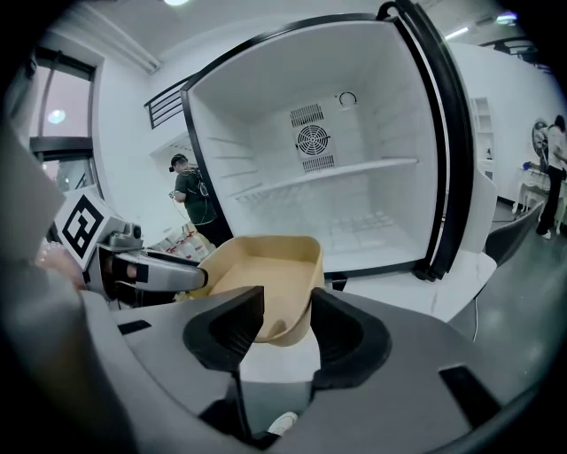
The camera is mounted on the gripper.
Which one's further back, the open fridge @ [390, 223] or point [331, 196]?
The more distant is point [331, 196].

If I'm looking through this camera, how far away is point [372, 126]?
About 0.269 meters from the camera.

Point [276, 261] and point [227, 134]: how much farther off is the second one?
0.079 meters.

Check whether point [178, 228] lies at a greater depth than point [342, 166]. Write 1 for yes and 0 for no.
1

How far is point [331, 196] from the open fridge @ [390, 223]?
It's about 0.181 meters.

